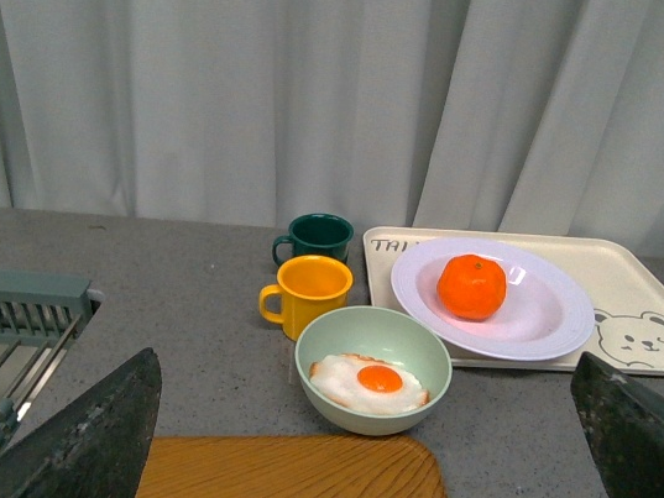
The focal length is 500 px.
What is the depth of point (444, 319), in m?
0.552
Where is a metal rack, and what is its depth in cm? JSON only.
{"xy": [0, 330], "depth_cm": 60.0}
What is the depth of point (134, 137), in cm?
66.4
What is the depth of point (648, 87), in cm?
58.6
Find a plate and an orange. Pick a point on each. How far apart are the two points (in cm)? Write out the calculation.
Plate: at (544, 319), depth ≈ 56.0 cm
Orange: at (472, 282), depth ≈ 52.8 cm
Gap across the image ≈ 10.2 cm
Depth gap = 56.0 - 52.8 = 3.2 cm
Distance = √(gap across the image² + depth gap²) = √(10.2² + 3.2²) = 10.7 cm
